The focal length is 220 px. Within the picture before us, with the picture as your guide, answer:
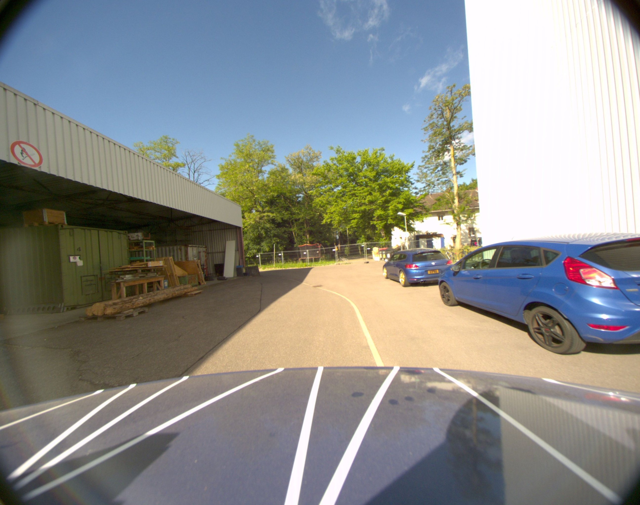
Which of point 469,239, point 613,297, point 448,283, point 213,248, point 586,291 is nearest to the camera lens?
point 613,297

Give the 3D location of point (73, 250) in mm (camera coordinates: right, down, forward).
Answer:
(-8569, -157, 7773)

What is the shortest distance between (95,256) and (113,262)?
783mm

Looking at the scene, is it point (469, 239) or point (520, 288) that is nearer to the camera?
point (520, 288)

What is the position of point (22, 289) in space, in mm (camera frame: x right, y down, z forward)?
(-9870, 1123, 7422)

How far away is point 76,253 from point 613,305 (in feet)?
42.3

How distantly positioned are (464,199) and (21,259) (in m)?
37.8

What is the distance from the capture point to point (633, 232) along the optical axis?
17.7 feet

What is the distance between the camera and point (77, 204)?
11.5 m

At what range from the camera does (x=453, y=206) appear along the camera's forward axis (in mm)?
27800

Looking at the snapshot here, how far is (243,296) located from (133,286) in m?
3.93

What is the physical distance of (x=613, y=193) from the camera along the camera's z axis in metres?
5.70

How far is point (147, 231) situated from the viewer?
1838cm

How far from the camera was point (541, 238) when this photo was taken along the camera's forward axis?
25.5 ft

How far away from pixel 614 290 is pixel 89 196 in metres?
16.5

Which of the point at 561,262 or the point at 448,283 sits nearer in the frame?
the point at 561,262

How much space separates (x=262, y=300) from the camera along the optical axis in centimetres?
817

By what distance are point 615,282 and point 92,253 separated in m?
13.1

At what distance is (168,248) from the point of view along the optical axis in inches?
613

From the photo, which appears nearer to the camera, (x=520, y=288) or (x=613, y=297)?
(x=613, y=297)

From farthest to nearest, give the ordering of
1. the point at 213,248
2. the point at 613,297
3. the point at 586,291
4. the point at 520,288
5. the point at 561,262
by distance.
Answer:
the point at 213,248 > the point at 520,288 > the point at 561,262 > the point at 586,291 > the point at 613,297

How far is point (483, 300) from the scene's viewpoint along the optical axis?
12.8 ft

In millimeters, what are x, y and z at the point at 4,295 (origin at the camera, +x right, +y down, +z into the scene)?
(-10518, 1336, 7462)
